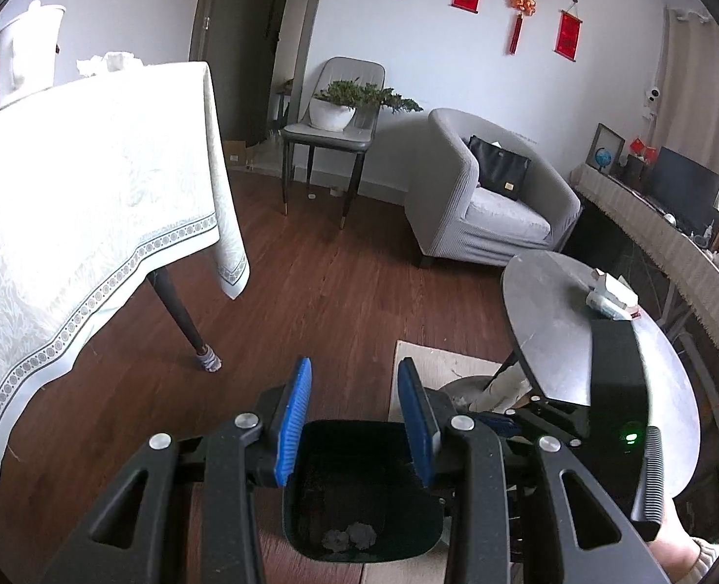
**Which of these is closer to the viewer: the beige rug at [434, 366] or the small carton at [611, 300]? Tell me briefly.**
Going with the small carton.

**From this vantage point, how far off is the round grey side table at [552, 317] (millimeters)? Answer in a sentence.**
Its depth is about 323mm.

**Give me the range from the camera to the spot at pixel [475, 405]. I need it in millimeters. Tell me briefly.**
607mm, roughly.

**How far does the camera sit from the grey armchair at [494, 208] (millimeters)? Answer in a sentence.**
The camera is 1056mm from the grey armchair at [494, 208].

**Estimate the distance that separates the small carton at [611, 300] and the round grey side table at [552, 317]. I need it in millimeters. Tell me briefly.**
Best guess: 128mm.

